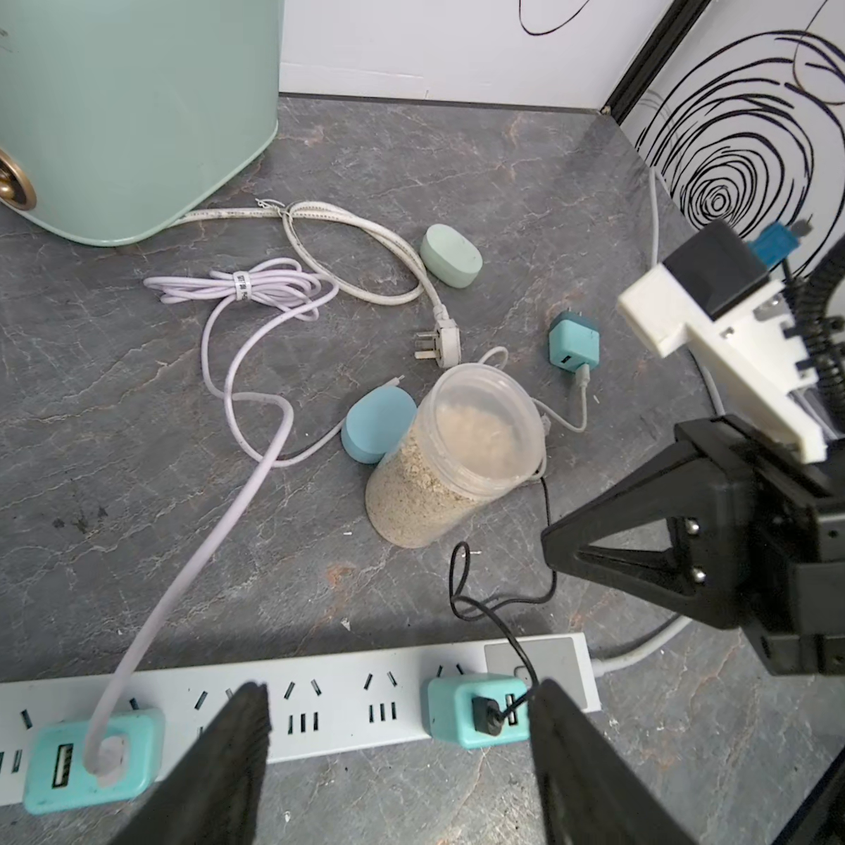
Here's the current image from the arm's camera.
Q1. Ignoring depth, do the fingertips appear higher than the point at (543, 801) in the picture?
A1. Yes.

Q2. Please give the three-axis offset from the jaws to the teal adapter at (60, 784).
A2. 12.1 centimetres to the left, 9.6 centimetres down and 3.5 centimetres forward, gripper frame.

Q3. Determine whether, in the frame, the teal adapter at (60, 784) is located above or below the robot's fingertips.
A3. In the frame, the teal adapter at (60, 784) is below the robot's fingertips.

